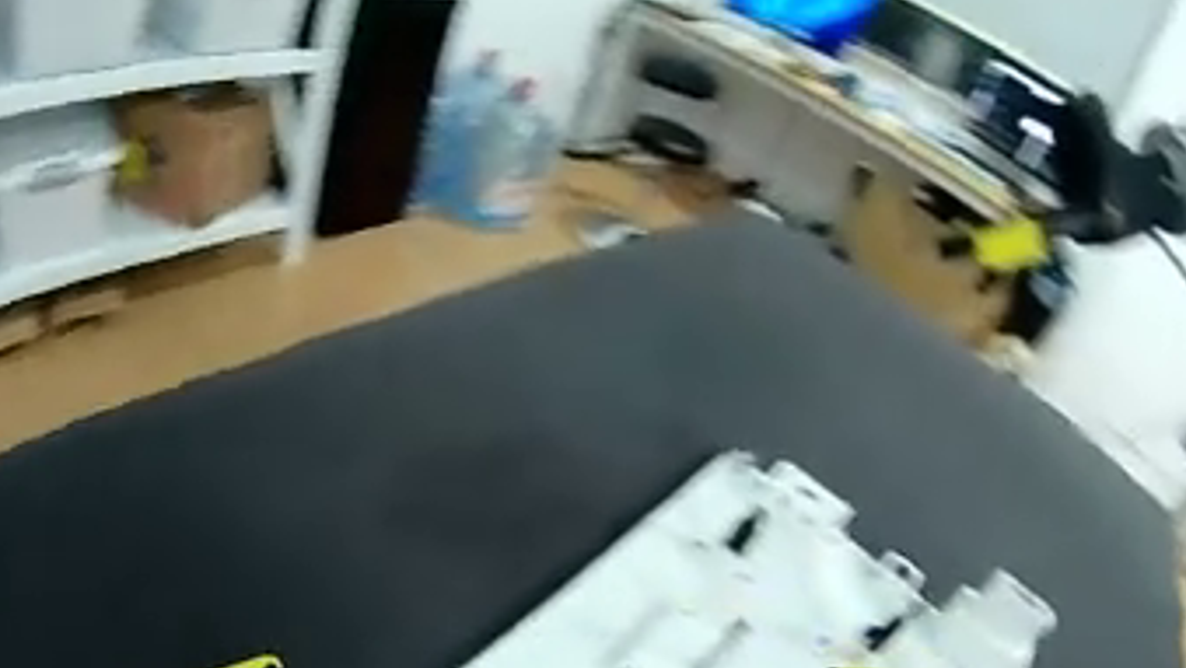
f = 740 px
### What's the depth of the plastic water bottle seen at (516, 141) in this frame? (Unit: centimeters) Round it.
Looks like 196 cm.

